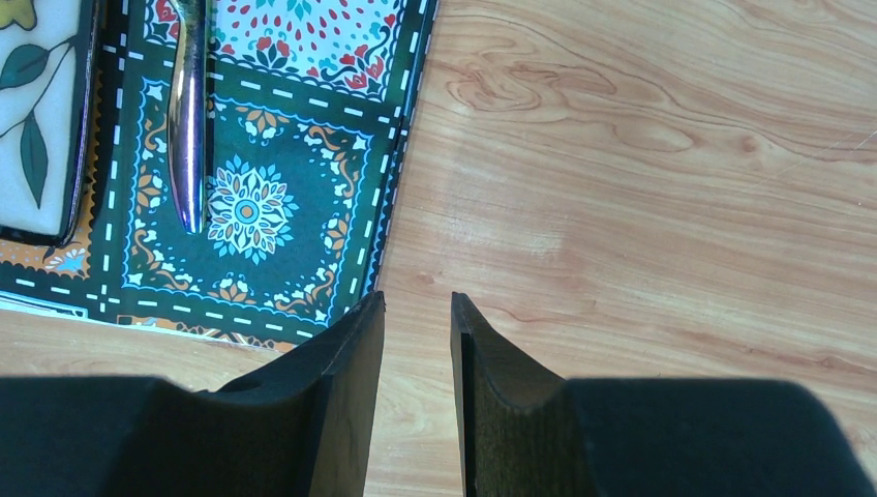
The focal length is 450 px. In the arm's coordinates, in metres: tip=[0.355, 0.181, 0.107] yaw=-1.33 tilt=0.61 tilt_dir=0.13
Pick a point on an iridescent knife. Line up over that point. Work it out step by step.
Iridescent knife: at (187, 113)
Going straight down, the gripper lands at: (410, 240)
Offset right in the image ~ -0.098 m
Offset up in the image ~ 0.062 m
Image right, in the arm's axes = (cos(yaw), sin(yaw)) = (cos(-1.33), sin(-1.33)) = (0.238, -0.971)
Image up, in the arm's axes = (-sin(yaw), cos(yaw)) = (0.971, 0.238)
Move = offset right * image right + offset up * image up = -0.098 * (0.238, -0.971) + 0.062 * (0.971, 0.238) = (0.037, 0.110) m
Target = tip + move = (0.355, 0.181) + (0.037, 0.110) = (0.392, 0.291) m
Distance to move = sqrt(0.037**2 + 0.110**2) = 0.116 m
Lined up to begin with (within 0.02 m)? 0.116 >= 0.02, so no
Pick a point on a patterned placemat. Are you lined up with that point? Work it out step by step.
Patterned placemat: at (250, 284)
Going straight down, the gripper lands at: (410, 240)
Offset right in the image ~ -0.081 m
Offset up in the image ~ -0.021 m
Image right, in the arm's axes = (cos(yaw), sin(yaw)) = (cos(-1.33), sin(-1.33)) = (0.238, -0.971)
Image up, in the arm's axes = (-sin(yaw), cos(yaw)) = (0.971, 0.238)
Move = offset right * image right + offset up * image up = -0.081 * (0.238, -0.971) + (-0.021) * (0.971, 0.238) = (-0.040, 0.074) m
Target = tip + move = (0.355, 0.181) + (-0.040, 0.074) = (0.315, 0.255) m
Distance to move = sqrt((-0.040)**2 + 0.074**2) = 0.084 m
Lined up (within 0.02 m)? 0.084 >= 0.02, so no
